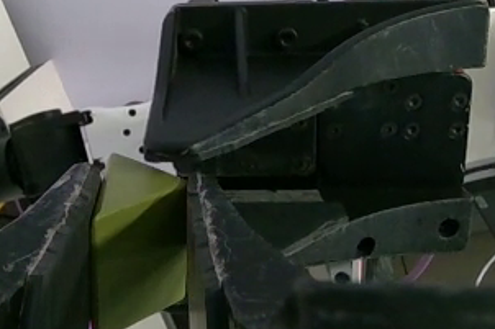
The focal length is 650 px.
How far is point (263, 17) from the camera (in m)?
0.206
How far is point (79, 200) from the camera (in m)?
0.120
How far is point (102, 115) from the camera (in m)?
0.588
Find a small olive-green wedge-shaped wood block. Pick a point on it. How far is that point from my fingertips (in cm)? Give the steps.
Where the fingertips would meet: at (140, 182), depth ≈ 14.9 cm
Small olive-green wedge-shaped wood block: at (140, 220), depth ≈ 13.6 cm
Forward = object depth − fingertip depth = 13.6 − 14.9 = -1.3 cm
Right of the fingertips ≈ 0.0 cm
Down from the fingertips ≈ 0.6 cm
Total distance = √(forward² + right² + down²) = √((-1.3)² + 0.0² + 0.6²) = 1.4 cm
